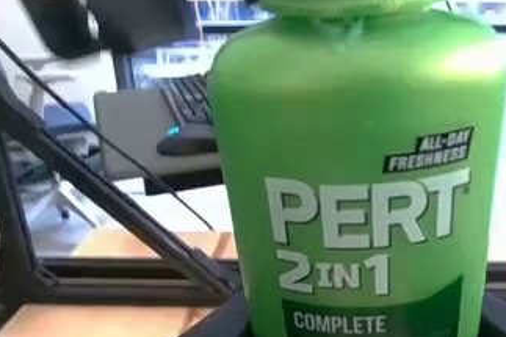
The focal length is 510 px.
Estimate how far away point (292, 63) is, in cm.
6.1
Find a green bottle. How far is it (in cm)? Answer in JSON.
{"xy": [361, 83], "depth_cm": 5.9}
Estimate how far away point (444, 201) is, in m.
0.067
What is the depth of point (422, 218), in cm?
6.7
